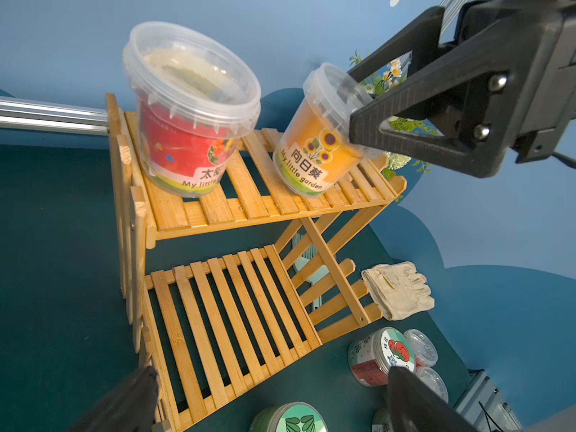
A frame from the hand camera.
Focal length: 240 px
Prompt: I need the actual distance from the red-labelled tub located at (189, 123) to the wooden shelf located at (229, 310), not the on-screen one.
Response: 33.0 cm

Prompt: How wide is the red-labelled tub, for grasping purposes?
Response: 6.6 cm

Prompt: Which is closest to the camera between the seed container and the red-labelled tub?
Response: the red-labelled tub

